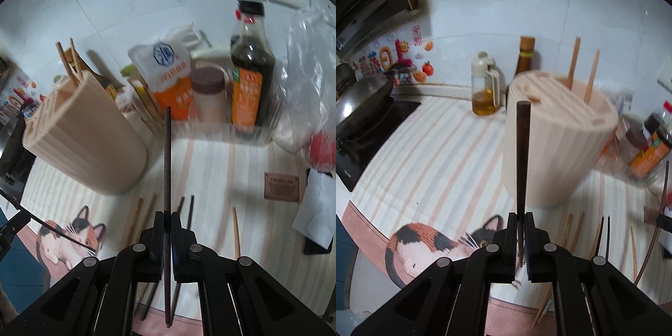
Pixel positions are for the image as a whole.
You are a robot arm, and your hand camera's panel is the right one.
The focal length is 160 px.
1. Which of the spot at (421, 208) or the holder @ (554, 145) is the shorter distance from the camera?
The holder @ (554, 145)
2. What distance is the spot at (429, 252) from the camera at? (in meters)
0.242 m
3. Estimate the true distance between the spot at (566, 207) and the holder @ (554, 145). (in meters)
0.191 m
